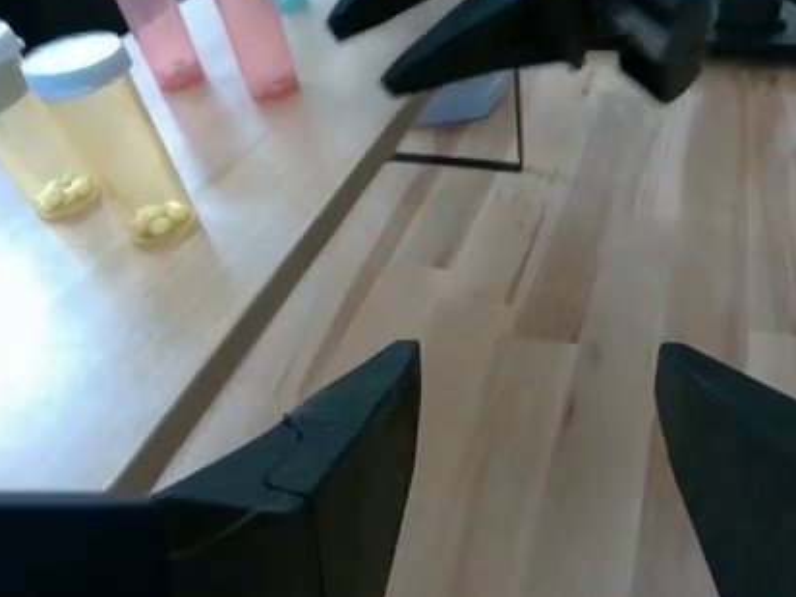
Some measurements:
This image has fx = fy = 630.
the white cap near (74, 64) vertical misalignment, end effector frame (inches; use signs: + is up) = 2
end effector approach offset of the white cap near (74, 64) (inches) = 3
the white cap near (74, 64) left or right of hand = left
